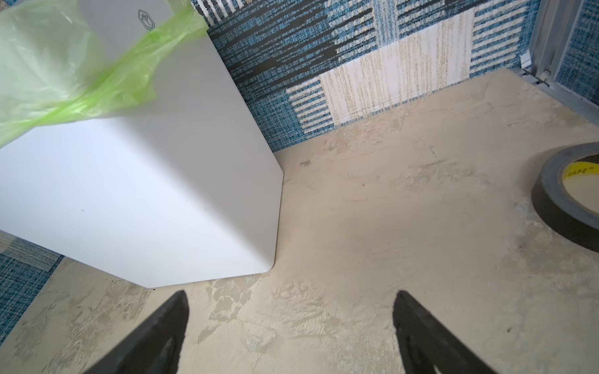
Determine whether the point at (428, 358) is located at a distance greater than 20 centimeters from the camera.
no
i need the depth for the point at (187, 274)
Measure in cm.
33.4 centimeters
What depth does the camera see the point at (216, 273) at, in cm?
33.1 centimeters
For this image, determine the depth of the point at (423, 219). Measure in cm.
29.0 centimeters
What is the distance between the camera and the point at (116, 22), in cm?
16.1 centimeters
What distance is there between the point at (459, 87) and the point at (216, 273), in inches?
19.7 inches
